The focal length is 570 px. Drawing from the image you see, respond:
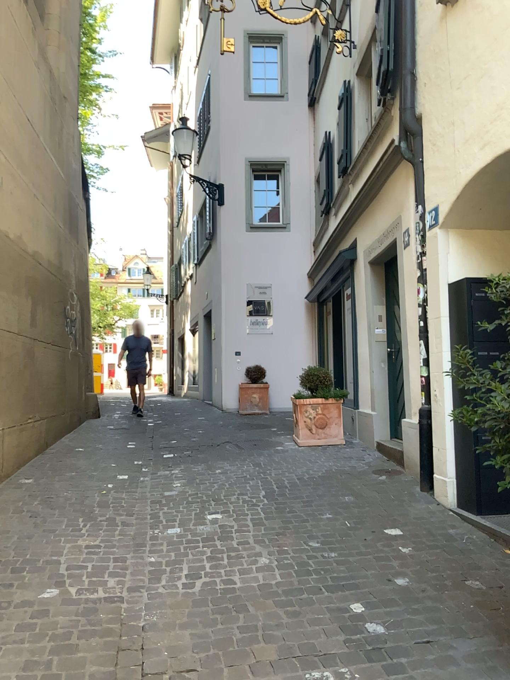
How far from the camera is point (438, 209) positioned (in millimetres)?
4328

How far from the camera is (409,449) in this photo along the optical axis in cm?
497

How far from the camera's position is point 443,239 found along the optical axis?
14.5 ft

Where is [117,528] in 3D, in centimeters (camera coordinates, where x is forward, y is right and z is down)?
(393, -96, 131)

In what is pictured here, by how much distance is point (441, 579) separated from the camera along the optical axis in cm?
304

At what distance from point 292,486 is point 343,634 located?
7.76 feet

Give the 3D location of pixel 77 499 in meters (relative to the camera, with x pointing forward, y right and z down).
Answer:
(4.58, -1.44, 1.30)

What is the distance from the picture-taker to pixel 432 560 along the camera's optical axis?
329cm

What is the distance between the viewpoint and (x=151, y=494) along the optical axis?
4.77 metres

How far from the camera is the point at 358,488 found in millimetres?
4703

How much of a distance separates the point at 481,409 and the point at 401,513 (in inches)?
86.9

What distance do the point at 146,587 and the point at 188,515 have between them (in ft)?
3.90

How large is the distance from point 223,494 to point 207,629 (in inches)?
84.4

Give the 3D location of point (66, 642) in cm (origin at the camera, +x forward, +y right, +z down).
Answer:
(248, -82, 132)

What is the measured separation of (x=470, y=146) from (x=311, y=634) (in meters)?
3.21

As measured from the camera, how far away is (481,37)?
376cm

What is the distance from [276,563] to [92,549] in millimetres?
1150

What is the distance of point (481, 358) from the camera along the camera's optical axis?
7.20 ft
